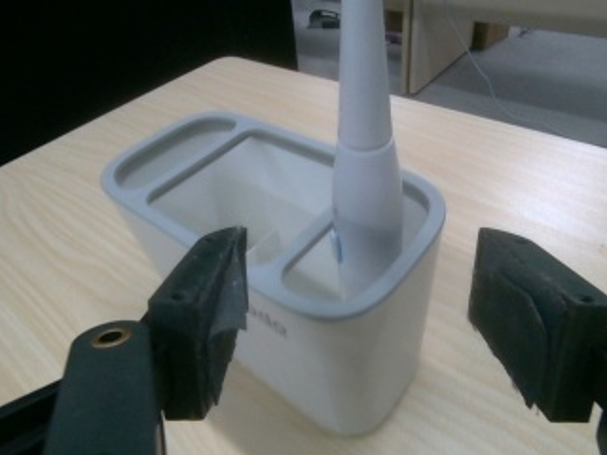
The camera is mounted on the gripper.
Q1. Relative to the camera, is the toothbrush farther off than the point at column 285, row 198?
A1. Nope.

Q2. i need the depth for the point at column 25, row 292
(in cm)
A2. About 30.1 centimetres.

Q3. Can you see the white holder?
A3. Yep.

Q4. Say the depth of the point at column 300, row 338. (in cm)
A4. About 13.6 centimetres.

